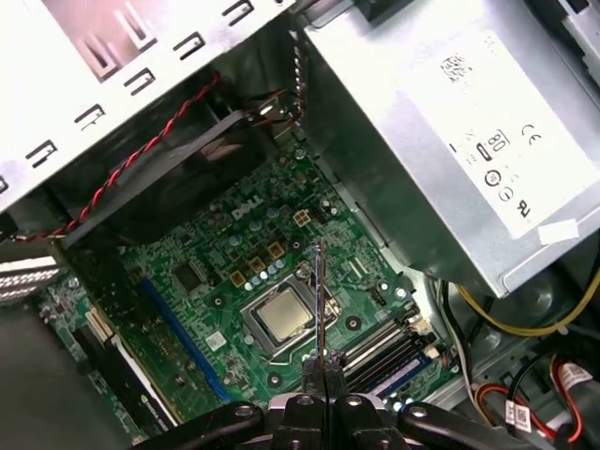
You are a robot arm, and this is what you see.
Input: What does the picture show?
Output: A robot gripper reaches into an open desktop computer, with a green circuit board, a metal box and several cables in view.
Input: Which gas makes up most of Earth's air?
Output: Nitrogen
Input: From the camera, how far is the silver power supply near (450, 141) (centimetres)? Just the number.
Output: 14.8
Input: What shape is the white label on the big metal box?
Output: Roughly rectangular
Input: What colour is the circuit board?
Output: The circuit board is green.
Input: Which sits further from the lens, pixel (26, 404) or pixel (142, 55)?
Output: pixel (26, 404)
